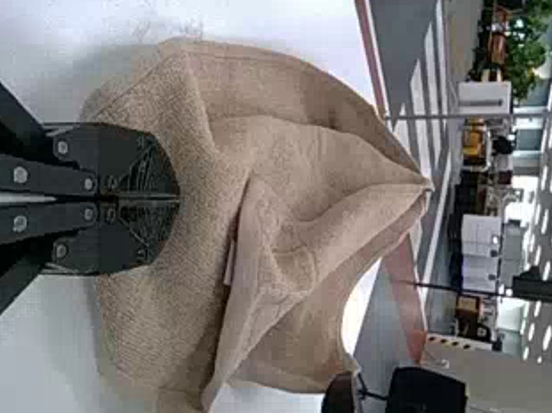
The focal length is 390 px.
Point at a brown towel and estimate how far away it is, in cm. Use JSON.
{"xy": [263, 140], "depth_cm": 26.0}
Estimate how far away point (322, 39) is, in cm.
41.2
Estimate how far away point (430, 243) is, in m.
6.26
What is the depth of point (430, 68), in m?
5.17
